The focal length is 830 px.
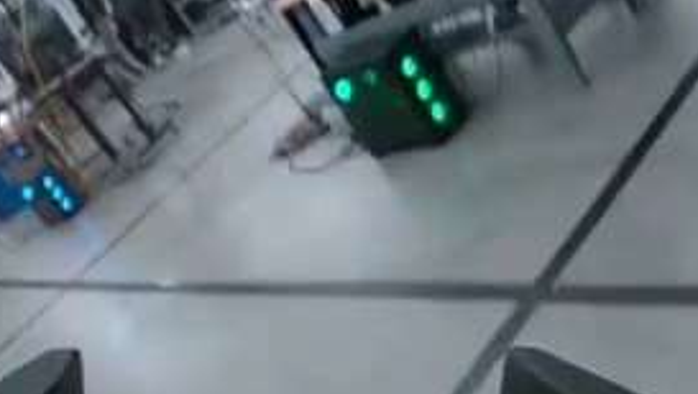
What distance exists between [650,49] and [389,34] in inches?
39.64

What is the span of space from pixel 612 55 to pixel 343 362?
172.7 centimetres

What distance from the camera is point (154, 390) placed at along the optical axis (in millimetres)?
3142

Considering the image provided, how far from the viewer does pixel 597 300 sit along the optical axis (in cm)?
227.1

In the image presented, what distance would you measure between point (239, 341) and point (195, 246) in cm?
121.0

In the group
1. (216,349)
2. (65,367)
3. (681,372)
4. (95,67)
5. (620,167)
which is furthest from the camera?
(95,67)

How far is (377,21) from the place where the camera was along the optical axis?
12.096 ft

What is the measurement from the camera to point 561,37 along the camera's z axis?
11.117ft

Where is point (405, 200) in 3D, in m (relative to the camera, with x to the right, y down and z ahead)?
(0.211, 0.018, 3.400)

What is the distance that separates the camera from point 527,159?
3.14m

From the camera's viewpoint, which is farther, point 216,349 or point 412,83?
point 412,83

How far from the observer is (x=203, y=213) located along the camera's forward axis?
181.71 inches

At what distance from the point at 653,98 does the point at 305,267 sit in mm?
1396

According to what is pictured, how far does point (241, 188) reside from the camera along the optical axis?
458.5 cm

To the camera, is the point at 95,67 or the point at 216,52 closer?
the point at 95,67

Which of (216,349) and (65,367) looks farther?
(216,349)

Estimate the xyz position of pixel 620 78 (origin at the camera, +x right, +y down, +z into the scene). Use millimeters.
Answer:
(989, -438, 3303)

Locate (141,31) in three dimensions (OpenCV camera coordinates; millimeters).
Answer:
(-1471, -1166, 5785)

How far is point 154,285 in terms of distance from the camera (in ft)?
13.46

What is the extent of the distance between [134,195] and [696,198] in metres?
4.03

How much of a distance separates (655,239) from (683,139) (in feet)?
1.60

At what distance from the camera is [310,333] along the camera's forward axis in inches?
113.96

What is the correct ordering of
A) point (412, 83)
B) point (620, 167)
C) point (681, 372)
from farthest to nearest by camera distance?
1. point (412, 83)
2. point (620, 167)
3. point (681, 372)
